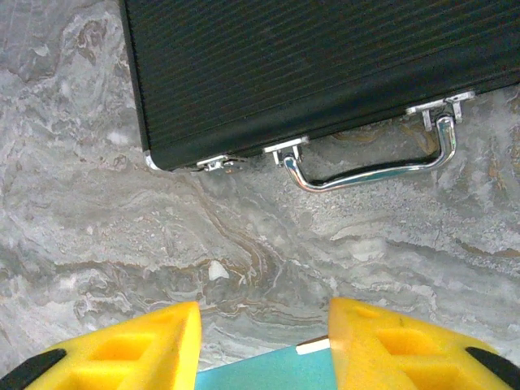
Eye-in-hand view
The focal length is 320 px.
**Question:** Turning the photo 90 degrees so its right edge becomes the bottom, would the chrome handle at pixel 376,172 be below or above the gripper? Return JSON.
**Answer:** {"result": "below"}

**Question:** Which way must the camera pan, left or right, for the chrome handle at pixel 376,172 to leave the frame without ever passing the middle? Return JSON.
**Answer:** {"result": "left"}

